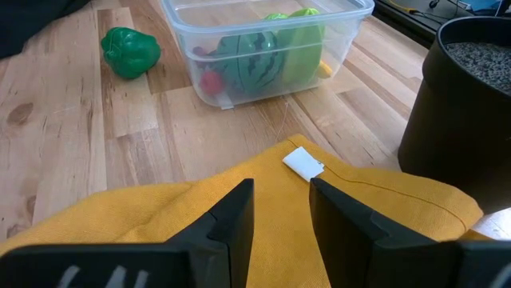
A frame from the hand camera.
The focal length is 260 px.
1. In meters, what are the coordinates of the green toy pepper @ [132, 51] in a camera-aligned frame (x right, y down, z forward) whose origin is the gripper's fingertip point?
(-0.131, -0.108, 0.138)
2. The small white tag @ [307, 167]'s position minus the fingertip position, in camera axes x right, y down, z forward, units of meters: what is it?
(0.024, -0.003, 0.077)
